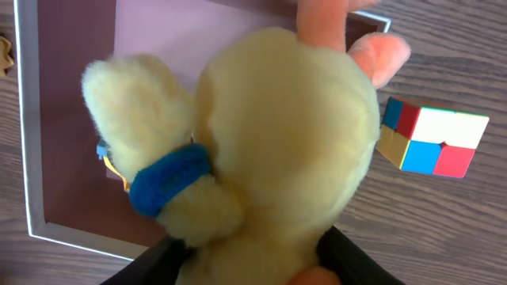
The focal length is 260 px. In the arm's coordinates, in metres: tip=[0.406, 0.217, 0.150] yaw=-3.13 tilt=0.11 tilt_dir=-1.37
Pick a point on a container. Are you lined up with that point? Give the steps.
Container: pixel (26, 119)
Spot straight below the gripper: (250, 235)
Gap right in the image ≈ -0.140 m
Gap up in the image ≈ 0.027 m
Image right, in the arm's axes = (cos(yaw), sin(yaw)) = (cos(-3.13), sin(-3.13)) = (-1.000, -0.012)
Image up, in the arm's axes = (-sin(yaw), cos(yaw)) = (0.012, -1.000)
Move = gap right × image right + gap up × image up = -0.140 × (-1.000, -0.012) + 0.027 × (0.012, -1.000) = (0.140, -0.025) m
New position = tip + move = (0.406, 0.217) + (0.140, -0.025) = (0.546, 0.192) m
Length of the move = √(0.140² + (-0.025)²) = 0.142 m
Lined up (within 0.02 m)? 0.142 ≥ 0.02, so no
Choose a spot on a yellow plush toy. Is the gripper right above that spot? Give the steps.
Yellow plush toy: pixel (261, 150)
Spot straight below the gripper: (250, 235)
Gap right in the image ≈ 0.003 m
Gap up in the image ≈ 0.037 m
Image right, in the arm's axes = (cos(yaw), sin(yaw)) = (cos(-3.13), sin(-3.13)) = (-1.000, -0.012)
Image up, in the arm's axes = (-sin(yaw), cos(yaw)) = (0.012, -1.000)
Move = gap right × image right + gap up × image up = 0.003 × (-1.000, -0.012) + 0.037 × (0.012, -1.000) = (-0.003, -0.037) m
New position = tip + move = (0.406, 0.217) + (-0.003, -0.037) = (0.403, 0.180) m
Length of the move = √((-0.003)² + (-0.037)²) = 0.037 m
Lined up (within 0.02 m)? 0.037 ≥ 0.02, so no
